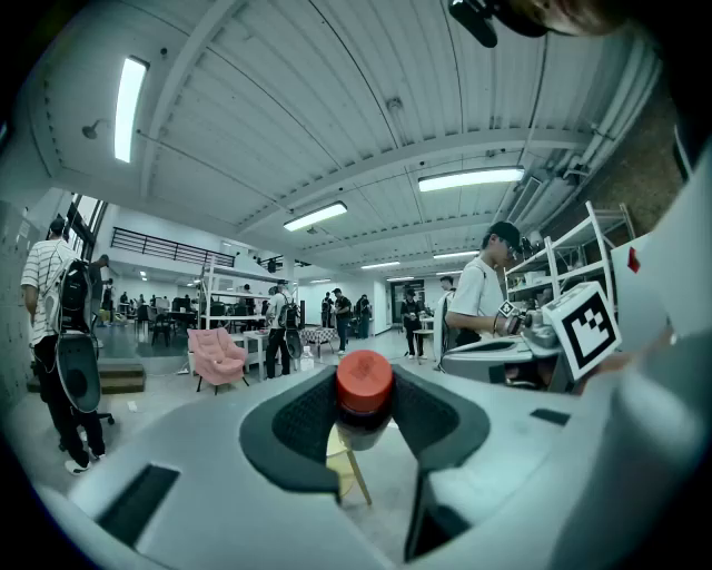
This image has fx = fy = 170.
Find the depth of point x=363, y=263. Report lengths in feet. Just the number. 17.6
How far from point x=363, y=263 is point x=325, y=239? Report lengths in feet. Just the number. 5.3
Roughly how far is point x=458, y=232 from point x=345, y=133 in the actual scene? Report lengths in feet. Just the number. 11.0
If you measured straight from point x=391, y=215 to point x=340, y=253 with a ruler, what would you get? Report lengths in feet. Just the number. 7.3
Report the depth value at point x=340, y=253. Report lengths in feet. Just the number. 16.2
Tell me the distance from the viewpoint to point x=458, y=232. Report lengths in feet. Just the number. 11.7
